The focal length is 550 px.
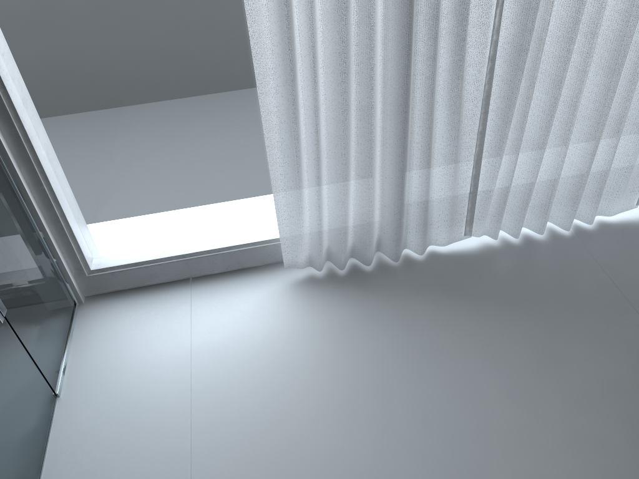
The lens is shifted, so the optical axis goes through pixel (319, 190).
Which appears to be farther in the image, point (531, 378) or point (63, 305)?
point (63, 305)

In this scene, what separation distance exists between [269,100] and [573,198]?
106cm

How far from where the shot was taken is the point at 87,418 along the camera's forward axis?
1.45 meters

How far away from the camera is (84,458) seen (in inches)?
53.8

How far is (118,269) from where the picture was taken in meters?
1.74

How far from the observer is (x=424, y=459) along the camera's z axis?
131 cm

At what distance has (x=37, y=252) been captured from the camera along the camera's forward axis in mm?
1527

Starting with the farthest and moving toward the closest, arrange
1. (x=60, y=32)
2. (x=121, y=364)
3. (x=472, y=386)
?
(x=121, y=364)
(x=472, y=386)
(x=60, y=32)

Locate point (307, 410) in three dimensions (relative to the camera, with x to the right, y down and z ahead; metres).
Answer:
(-0.03, 0.57, 1.43)

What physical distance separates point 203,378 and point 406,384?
21.9 inches

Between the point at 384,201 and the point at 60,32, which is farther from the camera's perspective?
the point at 384,201

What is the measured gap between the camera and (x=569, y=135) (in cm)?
162

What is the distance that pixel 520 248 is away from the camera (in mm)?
1831

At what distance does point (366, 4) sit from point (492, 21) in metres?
0.33

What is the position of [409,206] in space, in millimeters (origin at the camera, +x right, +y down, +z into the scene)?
(282, 52, 1736)

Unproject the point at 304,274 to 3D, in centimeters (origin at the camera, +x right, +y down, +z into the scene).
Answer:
(-5, 27, 180)

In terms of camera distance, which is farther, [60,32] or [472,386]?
[472,386]

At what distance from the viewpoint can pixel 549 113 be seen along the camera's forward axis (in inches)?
61.0

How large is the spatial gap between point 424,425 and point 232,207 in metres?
0.84

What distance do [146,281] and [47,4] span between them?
2.92ft

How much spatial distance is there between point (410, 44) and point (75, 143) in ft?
3.04

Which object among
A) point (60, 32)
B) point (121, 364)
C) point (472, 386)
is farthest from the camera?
point (121, 364)

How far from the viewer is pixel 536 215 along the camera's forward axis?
1.83 metres
